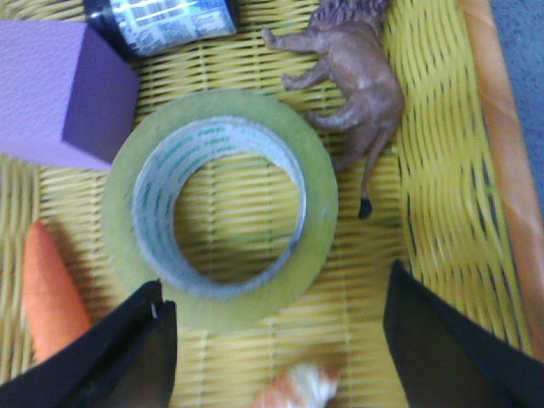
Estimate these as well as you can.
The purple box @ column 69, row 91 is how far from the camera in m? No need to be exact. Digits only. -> 0.20
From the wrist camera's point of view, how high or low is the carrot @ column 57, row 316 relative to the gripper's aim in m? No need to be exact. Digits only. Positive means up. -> -0.06
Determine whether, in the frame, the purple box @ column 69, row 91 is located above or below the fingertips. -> above
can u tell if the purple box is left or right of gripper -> left
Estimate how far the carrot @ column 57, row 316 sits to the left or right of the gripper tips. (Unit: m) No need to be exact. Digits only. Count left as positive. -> +0.11
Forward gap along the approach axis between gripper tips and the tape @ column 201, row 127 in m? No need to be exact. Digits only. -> 0.11
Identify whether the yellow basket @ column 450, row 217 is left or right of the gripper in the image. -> right
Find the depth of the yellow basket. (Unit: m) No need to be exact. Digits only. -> 0.20
